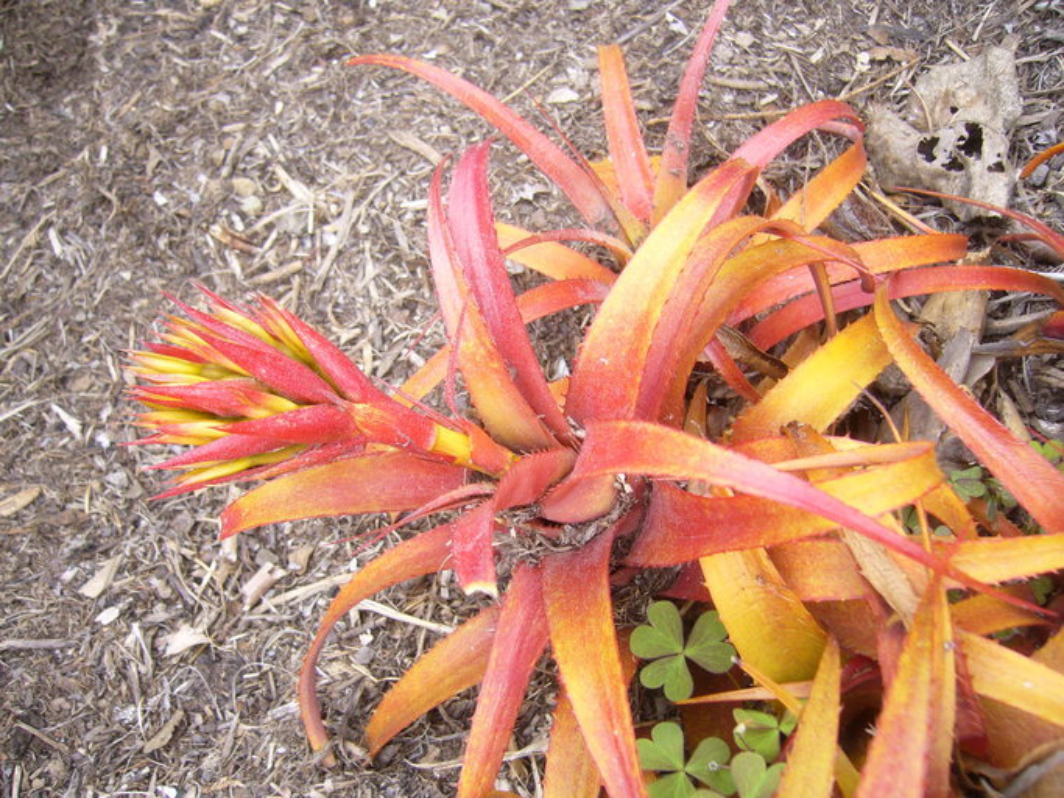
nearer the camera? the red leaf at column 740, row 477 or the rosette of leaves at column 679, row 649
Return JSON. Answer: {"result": "red leaf"}
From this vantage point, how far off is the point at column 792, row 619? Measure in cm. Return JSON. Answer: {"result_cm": 41.7}
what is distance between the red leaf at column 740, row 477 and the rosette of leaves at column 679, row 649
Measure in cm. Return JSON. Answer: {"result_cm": 15.8}
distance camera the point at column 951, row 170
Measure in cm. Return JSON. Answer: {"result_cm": 59.1}
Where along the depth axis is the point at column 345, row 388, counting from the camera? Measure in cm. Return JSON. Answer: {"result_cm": 37.5}
